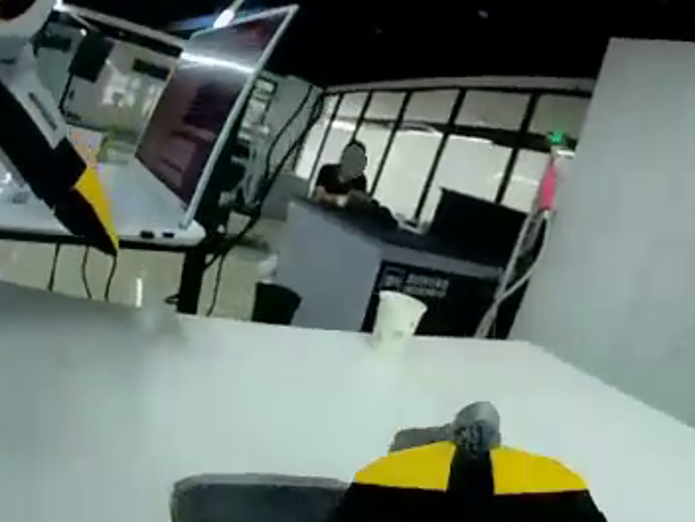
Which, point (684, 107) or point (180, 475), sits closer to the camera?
point (180, 475)

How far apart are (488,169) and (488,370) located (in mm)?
3499

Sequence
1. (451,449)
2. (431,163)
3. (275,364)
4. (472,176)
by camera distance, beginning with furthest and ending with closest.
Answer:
(431,163) → (472,176) → (275,364) → (451,449)

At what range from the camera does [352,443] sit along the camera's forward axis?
369 millimetres

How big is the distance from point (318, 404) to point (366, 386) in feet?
0.297

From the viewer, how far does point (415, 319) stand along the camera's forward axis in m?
0.612

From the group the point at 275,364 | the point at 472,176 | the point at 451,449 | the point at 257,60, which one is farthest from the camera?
the point at 472,176

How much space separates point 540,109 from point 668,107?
1.568m

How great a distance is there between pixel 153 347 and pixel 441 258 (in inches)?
80.60

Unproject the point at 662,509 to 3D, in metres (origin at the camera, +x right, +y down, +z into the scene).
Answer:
(0.325, 0.287, 0.304)

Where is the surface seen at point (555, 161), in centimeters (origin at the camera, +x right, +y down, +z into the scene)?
(131.8, -65.5, 239.9)

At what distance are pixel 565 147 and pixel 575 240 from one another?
116.1 cm

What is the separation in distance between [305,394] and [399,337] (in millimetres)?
213

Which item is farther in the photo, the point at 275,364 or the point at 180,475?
the point at 275,364

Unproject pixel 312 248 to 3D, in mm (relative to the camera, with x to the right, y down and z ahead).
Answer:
(-217, -78, 2606)

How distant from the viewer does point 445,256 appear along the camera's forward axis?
237.3 centimetres

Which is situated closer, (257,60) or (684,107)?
(257,60)

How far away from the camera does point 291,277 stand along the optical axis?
9.156 ft

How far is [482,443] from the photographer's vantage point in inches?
4.25

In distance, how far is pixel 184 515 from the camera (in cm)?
20.9

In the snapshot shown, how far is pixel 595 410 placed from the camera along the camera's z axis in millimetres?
578

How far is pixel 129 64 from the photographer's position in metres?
5.597

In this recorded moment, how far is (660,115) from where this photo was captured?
76.46 inches
